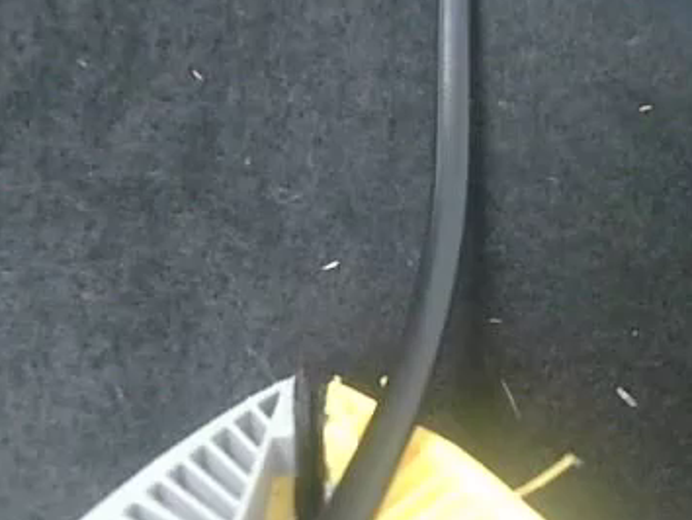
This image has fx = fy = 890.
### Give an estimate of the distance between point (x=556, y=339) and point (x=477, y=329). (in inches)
0.5

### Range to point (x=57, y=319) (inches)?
5.0

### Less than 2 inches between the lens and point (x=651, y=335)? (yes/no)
No.

